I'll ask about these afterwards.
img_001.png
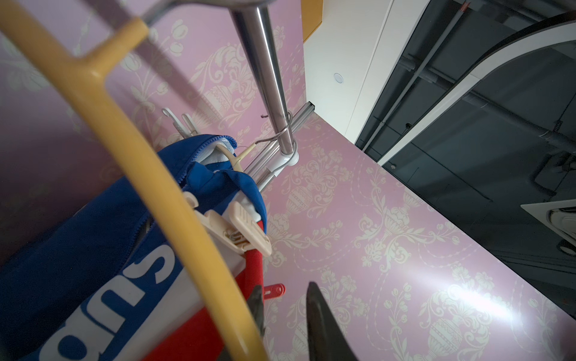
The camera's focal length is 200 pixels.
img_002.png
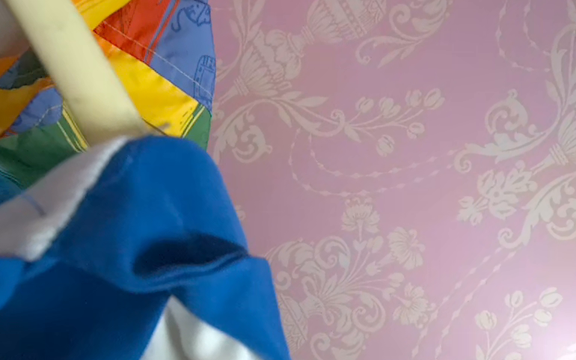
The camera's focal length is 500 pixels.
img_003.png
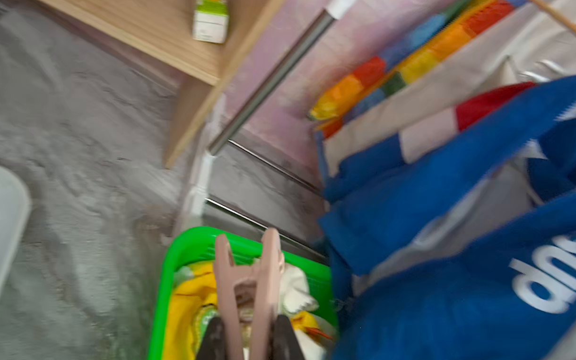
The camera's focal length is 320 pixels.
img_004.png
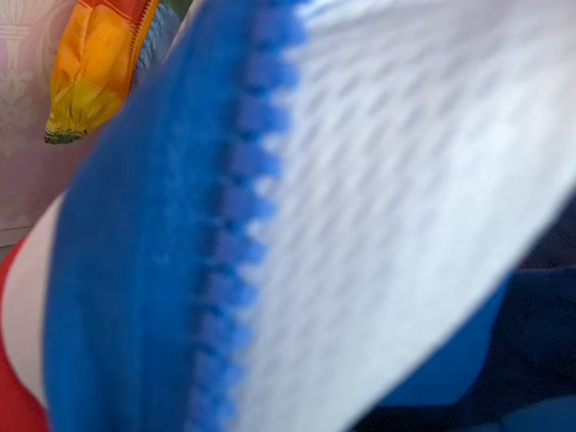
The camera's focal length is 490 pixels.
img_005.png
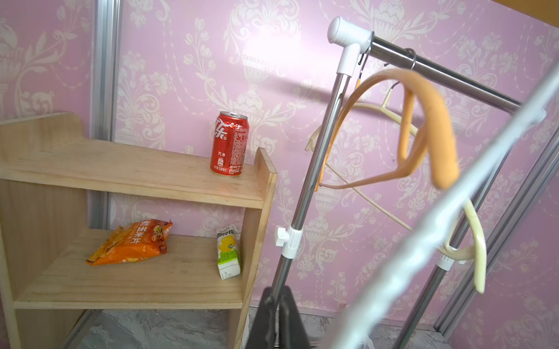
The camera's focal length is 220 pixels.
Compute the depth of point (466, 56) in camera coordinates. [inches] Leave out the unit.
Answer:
22.3
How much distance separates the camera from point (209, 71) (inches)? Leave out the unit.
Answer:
20.7
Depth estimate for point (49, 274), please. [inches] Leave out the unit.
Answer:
16.0
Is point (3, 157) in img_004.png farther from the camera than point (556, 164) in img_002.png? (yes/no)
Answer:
no
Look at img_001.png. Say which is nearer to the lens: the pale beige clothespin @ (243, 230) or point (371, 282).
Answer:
pale beige clothespin @ (243, 230)
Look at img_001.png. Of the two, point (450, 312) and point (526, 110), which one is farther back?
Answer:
point (526, 110)
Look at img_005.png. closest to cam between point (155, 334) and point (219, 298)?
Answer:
point (219, 298)
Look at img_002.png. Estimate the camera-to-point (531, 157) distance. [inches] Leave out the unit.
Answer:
24.8
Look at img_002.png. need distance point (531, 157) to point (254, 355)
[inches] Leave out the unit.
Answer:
24.1
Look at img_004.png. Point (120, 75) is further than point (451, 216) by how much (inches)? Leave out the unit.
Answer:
13.9
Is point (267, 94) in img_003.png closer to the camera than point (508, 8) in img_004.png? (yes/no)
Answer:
no
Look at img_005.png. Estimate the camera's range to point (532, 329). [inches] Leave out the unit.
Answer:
25.2
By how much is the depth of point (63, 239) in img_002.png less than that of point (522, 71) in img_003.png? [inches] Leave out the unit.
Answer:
17.7
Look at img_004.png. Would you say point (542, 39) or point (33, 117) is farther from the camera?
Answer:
point (33, 117)
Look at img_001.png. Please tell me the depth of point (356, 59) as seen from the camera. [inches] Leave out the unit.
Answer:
77.6
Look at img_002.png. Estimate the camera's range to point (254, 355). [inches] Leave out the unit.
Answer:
3.7
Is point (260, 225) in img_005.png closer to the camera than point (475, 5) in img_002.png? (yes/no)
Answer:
yes
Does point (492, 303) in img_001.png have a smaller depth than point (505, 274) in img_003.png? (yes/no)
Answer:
no
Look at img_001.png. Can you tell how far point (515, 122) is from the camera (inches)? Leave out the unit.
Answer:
64.1
